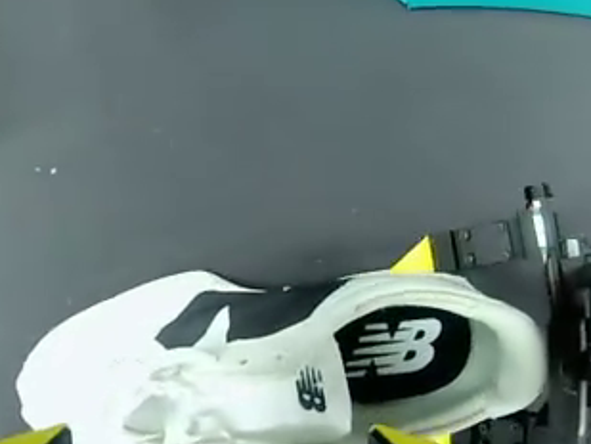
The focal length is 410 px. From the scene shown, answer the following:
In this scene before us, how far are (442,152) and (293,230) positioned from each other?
12.1 centimetres

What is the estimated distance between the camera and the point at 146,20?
280mm

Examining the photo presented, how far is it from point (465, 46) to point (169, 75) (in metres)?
0.231

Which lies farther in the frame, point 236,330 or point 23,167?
point 23,167

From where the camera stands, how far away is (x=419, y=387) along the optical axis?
0.204 metres

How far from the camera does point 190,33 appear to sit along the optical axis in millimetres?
278

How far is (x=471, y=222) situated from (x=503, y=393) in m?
0.135

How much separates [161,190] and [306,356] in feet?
0.518

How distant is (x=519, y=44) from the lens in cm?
28.9

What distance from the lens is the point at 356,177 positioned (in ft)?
0.868

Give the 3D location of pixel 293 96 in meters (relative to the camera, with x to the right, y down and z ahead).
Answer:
(0.001, -0.087, 0.272)

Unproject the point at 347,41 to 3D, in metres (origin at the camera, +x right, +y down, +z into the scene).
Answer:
(0.043, -0.135, 0.280)

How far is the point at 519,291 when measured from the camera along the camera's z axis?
6.94 inches

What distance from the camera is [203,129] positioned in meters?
0.267

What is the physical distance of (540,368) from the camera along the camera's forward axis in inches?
5.58

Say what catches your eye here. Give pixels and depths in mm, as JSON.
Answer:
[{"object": "sneaker", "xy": [264, 387], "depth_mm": 160}, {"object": "printed insole", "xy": [398, 355], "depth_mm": 208}]

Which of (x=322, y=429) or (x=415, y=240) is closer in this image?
(x=322, y=429)

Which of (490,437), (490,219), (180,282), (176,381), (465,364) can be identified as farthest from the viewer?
(490,219)
